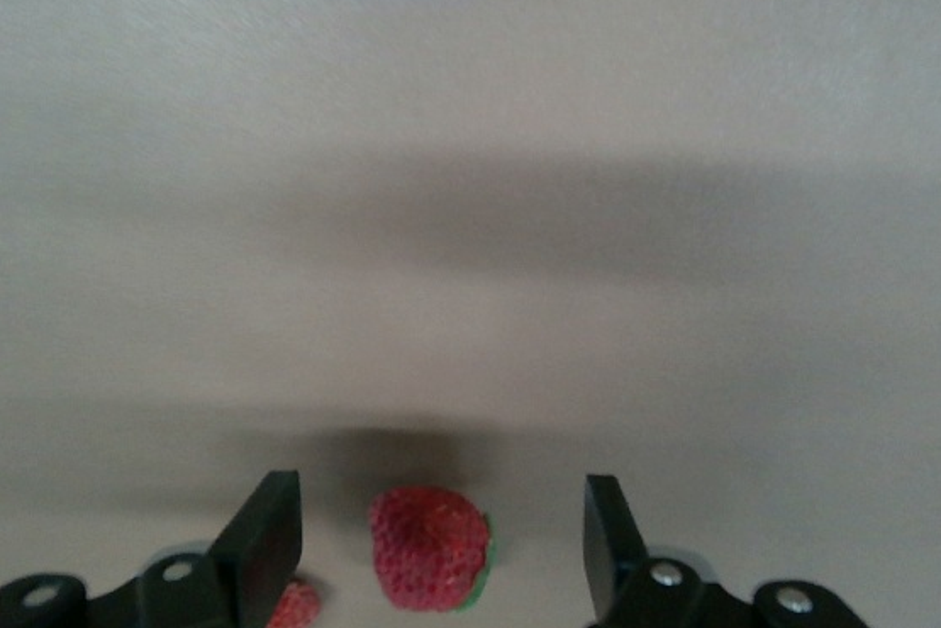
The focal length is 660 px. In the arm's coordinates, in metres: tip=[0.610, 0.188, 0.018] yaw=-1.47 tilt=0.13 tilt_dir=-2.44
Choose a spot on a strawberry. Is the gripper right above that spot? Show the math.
Strawberry: at (431, 545)
Spot straight below the gripper: (445, 454)
Gap right in the picture ≈ -0.004 m
Gap up in the picture ≈ -0.014 m
Picture right, in the arm's axes = (cos(yaw), sin(yaw)) = (cos(-1.47), sin(-1.47)) = (0.101, -0.995)
Picture up, in the arm's axes = (-sin(yaw), cos(yaw)) = (0.995, 0.101)
Move = gap right · picture right + gap up · picture up = -0.004 · (0.101, -0.995) + (-0.014) · (0.995, 0.101) = (-0.014, 0.003) m
Target = tip + move = (0.610, 0.188) + (-0.014, 0.003) = (0.596, 0.191) m
Length of the move = √((-0.014)² + 0.003²) = 0.014 m
Lined up (within 0.02 m)? 0.014 < 0.02, so yes
